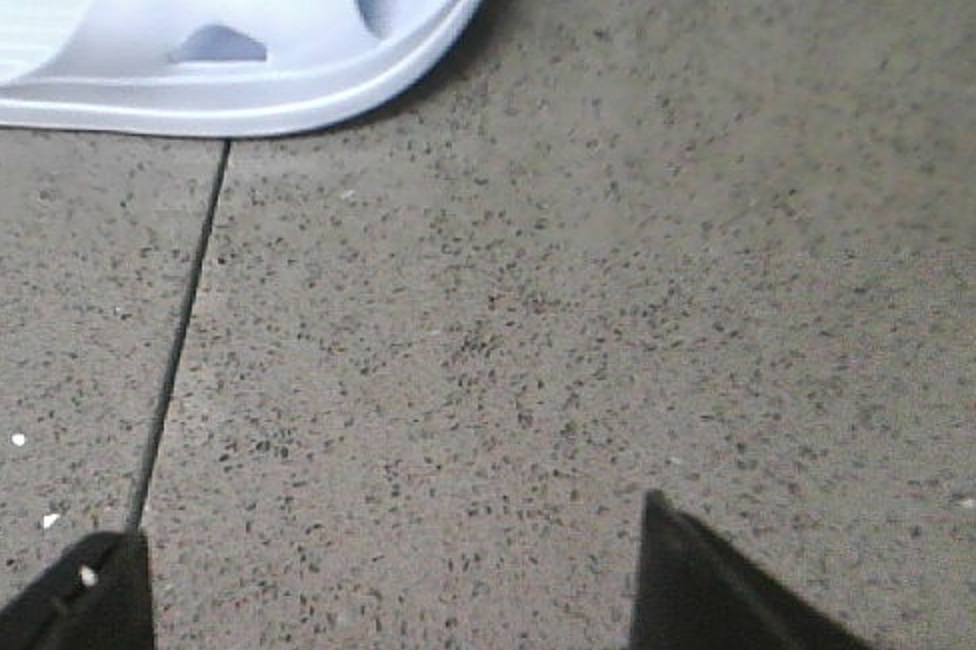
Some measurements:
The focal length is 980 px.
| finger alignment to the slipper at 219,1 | 5.1 centimetres to the left / 5.8 centimetres up |
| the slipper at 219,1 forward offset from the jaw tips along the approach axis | 22.4 centimetres |
